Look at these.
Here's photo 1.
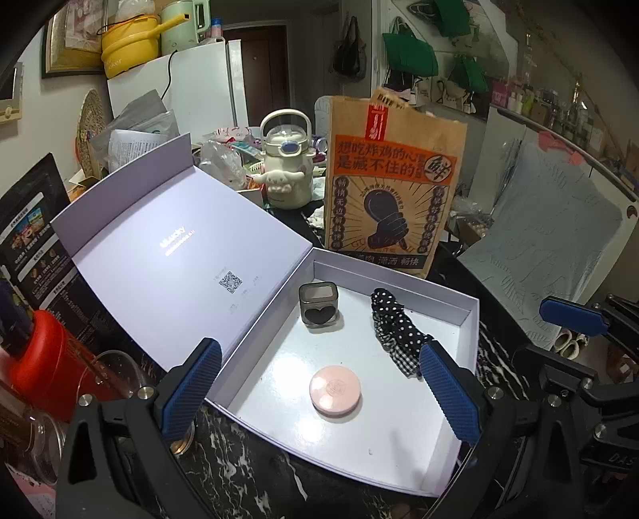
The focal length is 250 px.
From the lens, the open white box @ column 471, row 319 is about 24.4 cm away.
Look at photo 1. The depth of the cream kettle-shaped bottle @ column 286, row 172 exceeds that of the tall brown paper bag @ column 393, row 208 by 13.4 cm.
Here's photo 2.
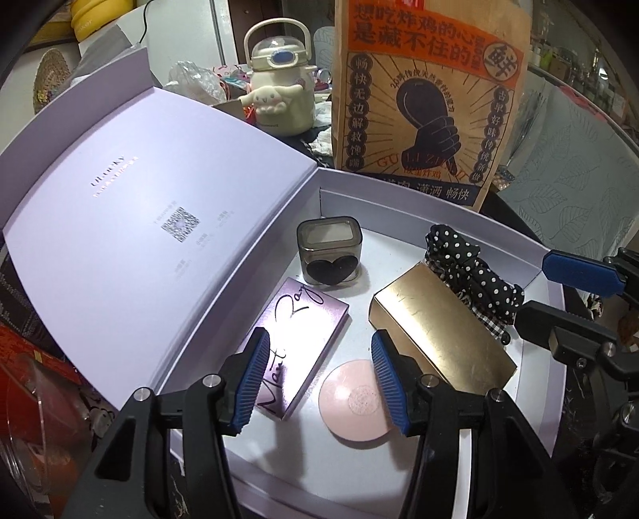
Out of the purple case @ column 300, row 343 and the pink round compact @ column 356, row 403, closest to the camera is the pink round compact.
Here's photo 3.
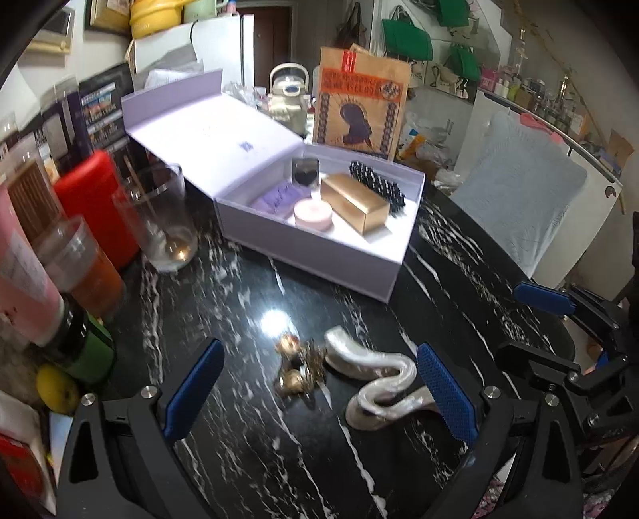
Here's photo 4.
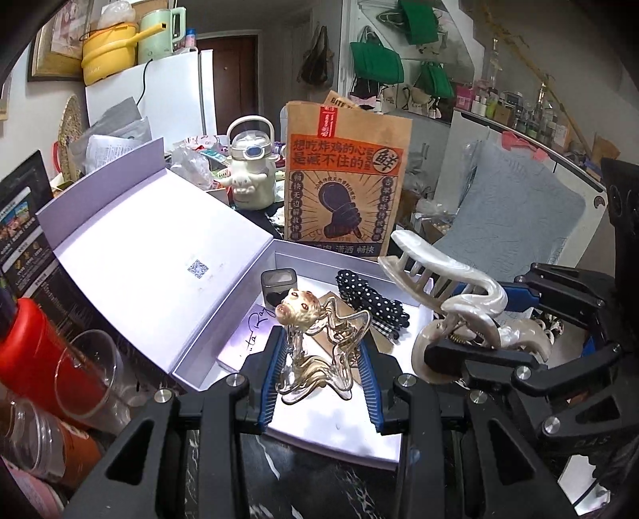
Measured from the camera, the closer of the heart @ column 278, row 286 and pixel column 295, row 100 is the heart @ column 278, row 286.
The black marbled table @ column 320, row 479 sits 16.5 cm from the camera.
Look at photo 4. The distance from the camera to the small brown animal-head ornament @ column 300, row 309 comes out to 10.4 cm.
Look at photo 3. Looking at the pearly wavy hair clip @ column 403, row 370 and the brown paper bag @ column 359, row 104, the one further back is the brown paper bag.
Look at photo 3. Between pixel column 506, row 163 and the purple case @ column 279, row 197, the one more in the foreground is the purple case @ column 279, row 197.
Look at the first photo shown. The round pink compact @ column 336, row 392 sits 21.3 cm from the camera.
